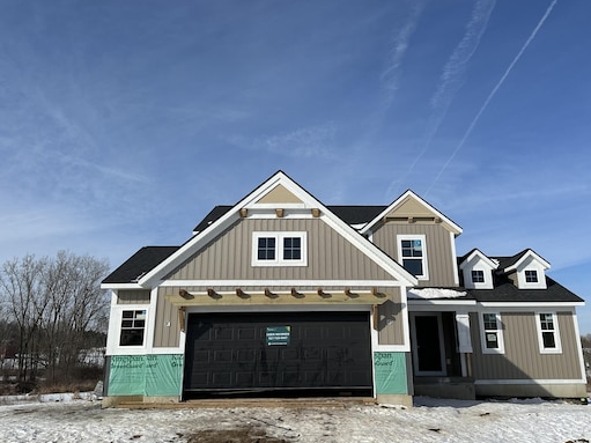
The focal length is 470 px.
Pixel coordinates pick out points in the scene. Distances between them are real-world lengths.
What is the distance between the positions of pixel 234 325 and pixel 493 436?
758 centimetres

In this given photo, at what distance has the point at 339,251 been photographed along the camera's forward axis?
14.7 meters

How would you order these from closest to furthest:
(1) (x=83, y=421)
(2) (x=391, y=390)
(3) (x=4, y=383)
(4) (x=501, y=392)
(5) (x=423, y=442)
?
(5) (x=423, y=442) → (1) (x=83, y=421) → (2) (x=391, y=390) → (4) (x=501, y=392) → (3) (x=4, y=383)

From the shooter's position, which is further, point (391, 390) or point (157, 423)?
point (391, 390)

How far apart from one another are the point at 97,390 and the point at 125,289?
754 cm

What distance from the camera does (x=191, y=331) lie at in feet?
47.0

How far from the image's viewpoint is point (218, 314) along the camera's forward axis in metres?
14.5

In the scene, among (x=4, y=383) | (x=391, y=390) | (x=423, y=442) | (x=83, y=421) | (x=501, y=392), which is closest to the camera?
(x=423, y=442)

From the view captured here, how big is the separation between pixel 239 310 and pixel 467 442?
734 centimetres

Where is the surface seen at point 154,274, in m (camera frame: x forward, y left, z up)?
(14.19, 4.17, -1.58)

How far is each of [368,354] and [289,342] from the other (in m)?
2.38

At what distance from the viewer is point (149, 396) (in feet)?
45.0

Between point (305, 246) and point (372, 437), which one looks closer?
point (372, 437)

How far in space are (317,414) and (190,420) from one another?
3089 mm

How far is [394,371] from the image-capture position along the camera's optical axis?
1384 centimetres

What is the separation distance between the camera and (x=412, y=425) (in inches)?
433

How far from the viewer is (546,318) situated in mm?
18812

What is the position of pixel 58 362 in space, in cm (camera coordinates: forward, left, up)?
(4213, 2054, -1224)

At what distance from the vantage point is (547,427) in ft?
36.3

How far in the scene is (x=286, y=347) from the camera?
14.4m

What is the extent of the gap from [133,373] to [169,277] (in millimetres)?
2913

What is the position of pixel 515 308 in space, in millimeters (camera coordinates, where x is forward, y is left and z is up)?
(18742, -8707, -3445)

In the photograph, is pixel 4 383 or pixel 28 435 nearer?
pixel 28 435
